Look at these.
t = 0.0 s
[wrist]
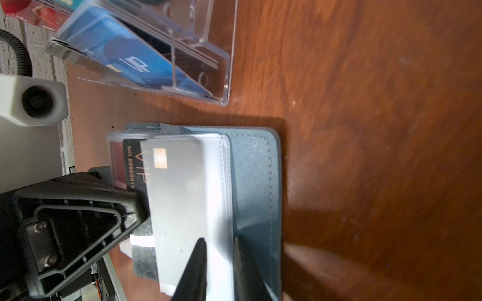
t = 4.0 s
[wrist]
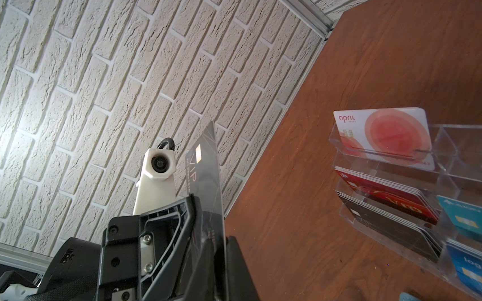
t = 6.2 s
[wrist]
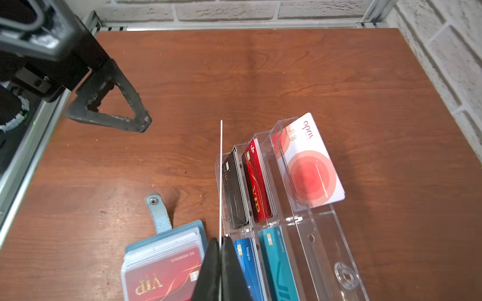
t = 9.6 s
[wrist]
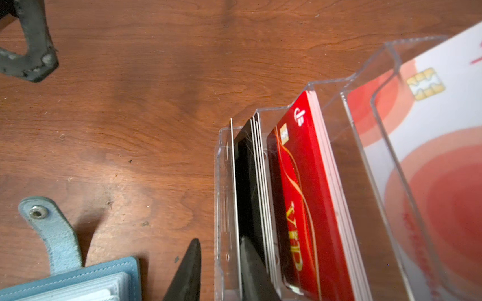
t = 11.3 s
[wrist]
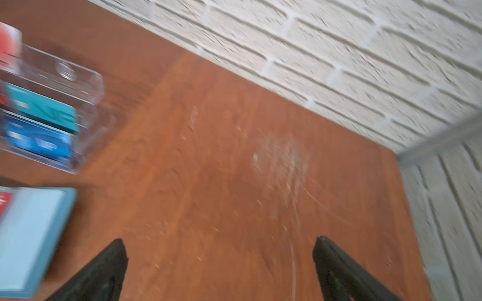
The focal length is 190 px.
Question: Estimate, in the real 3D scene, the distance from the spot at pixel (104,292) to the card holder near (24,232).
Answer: Around 0.220 metres.

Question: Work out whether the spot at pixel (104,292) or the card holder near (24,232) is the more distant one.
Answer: The card holder near (24,232).

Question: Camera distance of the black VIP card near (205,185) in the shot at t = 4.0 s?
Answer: Around 0.117 metres.

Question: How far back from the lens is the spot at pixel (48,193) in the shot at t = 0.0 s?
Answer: Around 0.105 metres.

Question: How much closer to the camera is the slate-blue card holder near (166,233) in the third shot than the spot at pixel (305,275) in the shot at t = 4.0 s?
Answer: 0.070 metres.

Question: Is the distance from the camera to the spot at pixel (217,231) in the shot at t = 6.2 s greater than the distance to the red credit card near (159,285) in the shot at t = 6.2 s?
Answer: Yes.

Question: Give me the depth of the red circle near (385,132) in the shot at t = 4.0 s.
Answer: Around 0.203 metres.

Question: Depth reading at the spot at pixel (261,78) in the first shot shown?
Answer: Around 0.081 metres.

